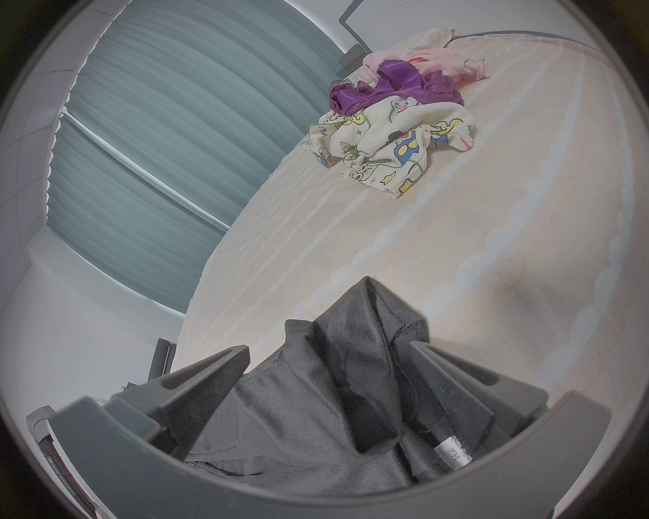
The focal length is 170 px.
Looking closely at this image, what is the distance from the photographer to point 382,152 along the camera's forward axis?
0.643ft

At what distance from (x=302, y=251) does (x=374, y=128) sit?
19.5 centimetres

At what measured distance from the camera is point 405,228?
147 mm

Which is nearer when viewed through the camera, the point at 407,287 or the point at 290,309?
the point at 407,287

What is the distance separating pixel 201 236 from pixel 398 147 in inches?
72.46

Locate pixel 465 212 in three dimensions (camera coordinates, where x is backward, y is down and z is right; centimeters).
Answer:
(-11.1, -3.7, 11.0)

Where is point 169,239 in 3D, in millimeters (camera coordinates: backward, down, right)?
(-1397, -202, -1551)

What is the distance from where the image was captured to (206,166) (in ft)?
3.80

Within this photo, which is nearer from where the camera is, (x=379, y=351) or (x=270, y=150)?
(x=379, y=351)

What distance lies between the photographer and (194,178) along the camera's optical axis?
3.877ft

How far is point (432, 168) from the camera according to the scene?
152mm

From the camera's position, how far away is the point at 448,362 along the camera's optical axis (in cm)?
6.0

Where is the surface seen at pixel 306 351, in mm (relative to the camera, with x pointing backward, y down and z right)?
(-123, 69, -14)

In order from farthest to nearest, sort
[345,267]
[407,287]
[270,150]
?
1. [270,150]
2. [345,267]
3. [407,287]

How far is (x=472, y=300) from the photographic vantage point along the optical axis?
0.282 feet

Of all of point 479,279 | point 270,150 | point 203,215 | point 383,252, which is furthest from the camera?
point 203,215

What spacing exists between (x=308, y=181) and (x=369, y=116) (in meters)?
0.23

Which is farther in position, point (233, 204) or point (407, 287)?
point (233, 204)

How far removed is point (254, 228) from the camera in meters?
0.55

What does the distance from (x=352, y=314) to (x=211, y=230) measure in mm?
1779

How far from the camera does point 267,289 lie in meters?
0.27

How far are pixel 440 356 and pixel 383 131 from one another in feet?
0.77

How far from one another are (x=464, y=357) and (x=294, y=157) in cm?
89.2
